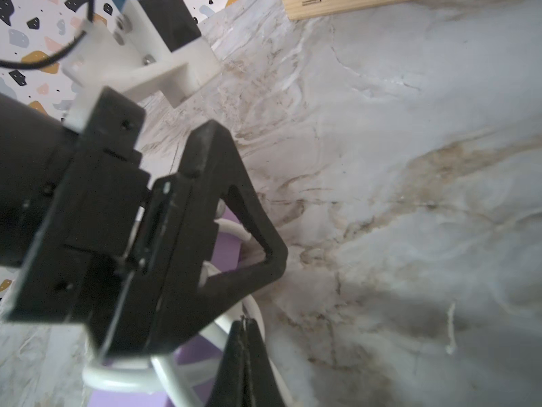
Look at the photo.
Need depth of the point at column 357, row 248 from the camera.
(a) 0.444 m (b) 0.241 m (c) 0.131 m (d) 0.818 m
(c) 0.131 m
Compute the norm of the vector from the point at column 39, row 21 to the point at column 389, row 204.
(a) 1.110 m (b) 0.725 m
(b) 0.725 m
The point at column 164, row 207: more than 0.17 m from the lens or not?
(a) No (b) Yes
(a) No
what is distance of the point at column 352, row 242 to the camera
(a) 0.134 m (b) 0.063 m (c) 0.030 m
(a) 0.134 m
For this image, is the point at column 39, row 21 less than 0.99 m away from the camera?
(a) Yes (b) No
(a) Yes
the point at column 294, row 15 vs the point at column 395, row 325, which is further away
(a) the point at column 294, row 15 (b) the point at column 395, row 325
(a) the point at column 294, row 15
